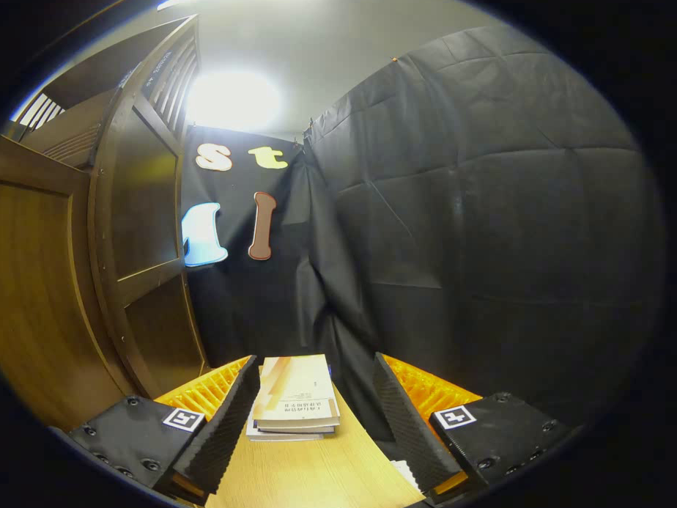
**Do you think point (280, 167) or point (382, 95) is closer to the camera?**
Point (382, 95).

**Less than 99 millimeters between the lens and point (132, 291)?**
No.

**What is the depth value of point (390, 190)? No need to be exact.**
715 millimeters.

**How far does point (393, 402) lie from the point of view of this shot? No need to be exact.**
95 millimeters.

